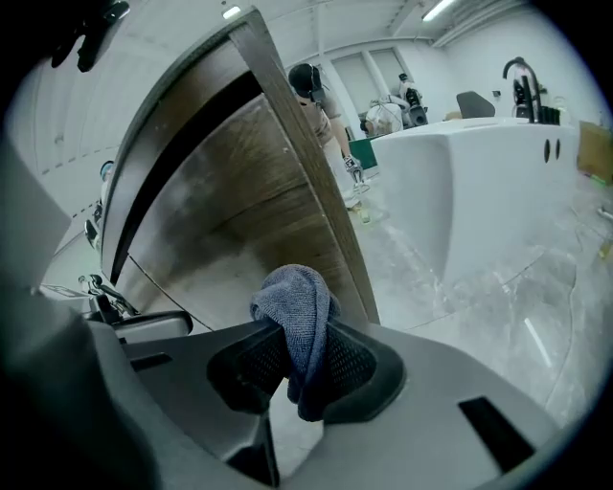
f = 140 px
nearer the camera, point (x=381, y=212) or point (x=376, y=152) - point (x=376, y=152)
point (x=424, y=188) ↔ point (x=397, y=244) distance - 17 inches
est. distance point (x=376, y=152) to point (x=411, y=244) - 23 inches
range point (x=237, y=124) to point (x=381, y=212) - 50 inches
